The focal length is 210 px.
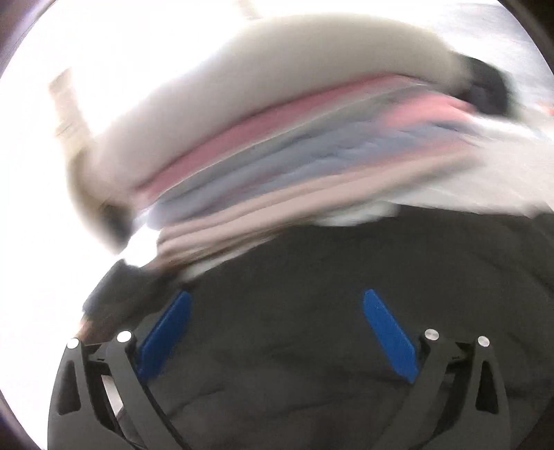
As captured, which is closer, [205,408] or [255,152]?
[205,408]

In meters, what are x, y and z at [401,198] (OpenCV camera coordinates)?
(0.241, -0.067, 0.364)

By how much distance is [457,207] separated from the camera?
26.6 cm

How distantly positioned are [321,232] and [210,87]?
14.31 inches

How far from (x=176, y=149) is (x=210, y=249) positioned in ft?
0.835

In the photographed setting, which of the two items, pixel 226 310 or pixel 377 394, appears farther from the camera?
pixel 226 310

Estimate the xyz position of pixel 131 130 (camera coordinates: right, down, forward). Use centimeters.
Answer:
(-34.6, -24.3, 37.7)

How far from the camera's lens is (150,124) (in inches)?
14.66

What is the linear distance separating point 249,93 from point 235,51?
101mm

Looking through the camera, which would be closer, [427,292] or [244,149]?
[427,292]

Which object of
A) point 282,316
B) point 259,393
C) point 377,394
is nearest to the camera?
point 377,394

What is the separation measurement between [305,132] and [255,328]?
0.409m

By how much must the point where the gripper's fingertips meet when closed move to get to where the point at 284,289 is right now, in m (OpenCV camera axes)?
(0.009, 0.052, 0.198)

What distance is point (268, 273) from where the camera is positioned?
0.372 metres

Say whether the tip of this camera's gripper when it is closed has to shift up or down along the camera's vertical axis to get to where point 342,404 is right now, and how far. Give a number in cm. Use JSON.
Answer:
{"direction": "down", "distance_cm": 13.8}

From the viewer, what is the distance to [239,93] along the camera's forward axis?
0.354m

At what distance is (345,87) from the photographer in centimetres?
36.9

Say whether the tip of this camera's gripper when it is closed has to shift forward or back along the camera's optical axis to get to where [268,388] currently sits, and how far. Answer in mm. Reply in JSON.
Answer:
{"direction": "forward", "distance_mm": 73}

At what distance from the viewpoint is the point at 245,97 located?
361 millimetres

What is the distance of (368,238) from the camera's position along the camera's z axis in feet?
1.112

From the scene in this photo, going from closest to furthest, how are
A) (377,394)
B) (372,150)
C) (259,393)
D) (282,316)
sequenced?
(377,394) → (259,393) → (282,316) → (372,150)

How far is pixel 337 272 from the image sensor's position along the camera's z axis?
1.010 feet

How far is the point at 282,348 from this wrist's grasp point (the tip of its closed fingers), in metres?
0.159

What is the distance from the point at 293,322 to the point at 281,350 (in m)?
0.042

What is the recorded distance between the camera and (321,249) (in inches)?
14.15

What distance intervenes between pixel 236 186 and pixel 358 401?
1.655ft

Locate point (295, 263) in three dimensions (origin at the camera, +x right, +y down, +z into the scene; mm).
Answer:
(31, 53, 360)
